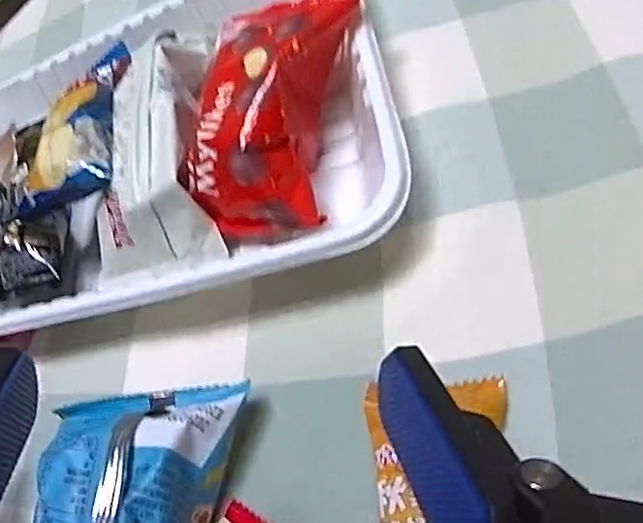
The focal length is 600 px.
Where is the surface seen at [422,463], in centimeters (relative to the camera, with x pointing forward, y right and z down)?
(9.6, 1.8, 3.4)

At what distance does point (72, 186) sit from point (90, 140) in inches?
0.95

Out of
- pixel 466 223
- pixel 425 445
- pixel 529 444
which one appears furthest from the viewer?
pixel 466 223

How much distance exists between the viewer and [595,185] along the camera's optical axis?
19.7cm

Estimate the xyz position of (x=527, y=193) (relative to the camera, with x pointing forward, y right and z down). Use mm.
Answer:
(208, 76, -23)

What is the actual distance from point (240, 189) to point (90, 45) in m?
0.196

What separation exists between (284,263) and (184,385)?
0.216 ft

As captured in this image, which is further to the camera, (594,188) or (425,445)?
(594,188)

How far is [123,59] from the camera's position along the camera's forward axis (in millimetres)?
309

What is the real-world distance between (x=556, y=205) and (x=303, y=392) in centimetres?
11.0

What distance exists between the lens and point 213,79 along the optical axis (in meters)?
0.238

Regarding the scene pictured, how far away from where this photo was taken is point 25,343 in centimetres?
26.1

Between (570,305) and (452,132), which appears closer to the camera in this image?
(570,305)

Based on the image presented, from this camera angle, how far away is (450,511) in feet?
0.277

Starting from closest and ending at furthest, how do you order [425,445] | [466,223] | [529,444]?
1. [425,445]
2. [529,444]
3. [466,223]

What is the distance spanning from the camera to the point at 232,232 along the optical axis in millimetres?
234

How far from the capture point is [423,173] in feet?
0.755

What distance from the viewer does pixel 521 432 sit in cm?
17.0

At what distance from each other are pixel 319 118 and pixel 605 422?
0.165 m

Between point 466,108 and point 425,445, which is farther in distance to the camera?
point 466,108

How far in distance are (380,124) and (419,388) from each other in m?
0.129

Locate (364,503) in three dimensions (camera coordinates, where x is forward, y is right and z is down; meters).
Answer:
(0.178, 0.016, 0.076)

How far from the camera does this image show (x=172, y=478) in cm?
17.2
